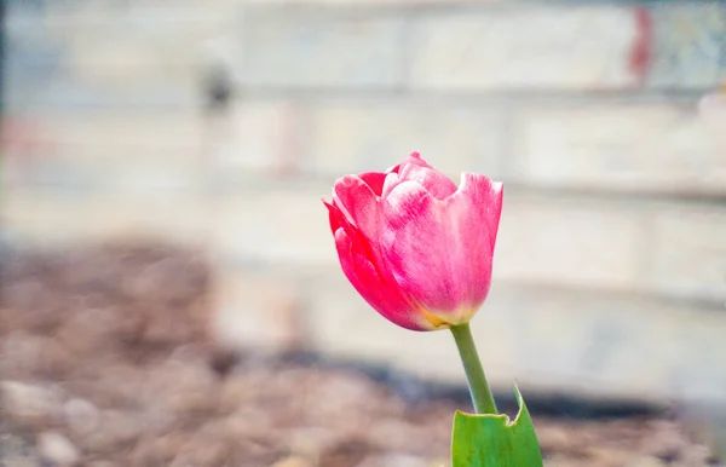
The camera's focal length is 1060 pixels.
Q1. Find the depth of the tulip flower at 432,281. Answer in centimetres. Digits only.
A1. 36.5

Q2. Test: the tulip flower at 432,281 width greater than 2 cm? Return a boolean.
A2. True

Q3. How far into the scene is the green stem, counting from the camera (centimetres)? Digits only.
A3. 37.3

